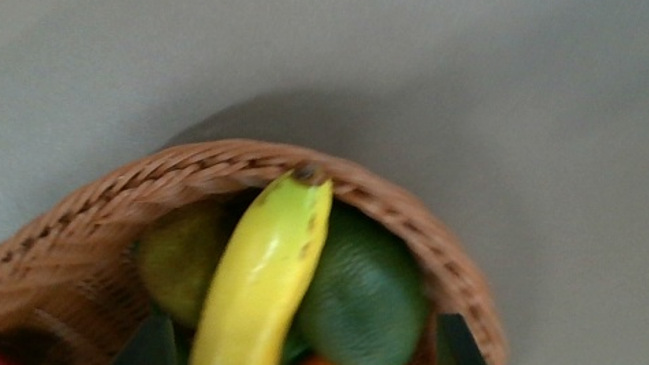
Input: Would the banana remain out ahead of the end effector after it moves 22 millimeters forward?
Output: yes
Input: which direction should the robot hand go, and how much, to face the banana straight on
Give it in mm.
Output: left by 16 and up by 6
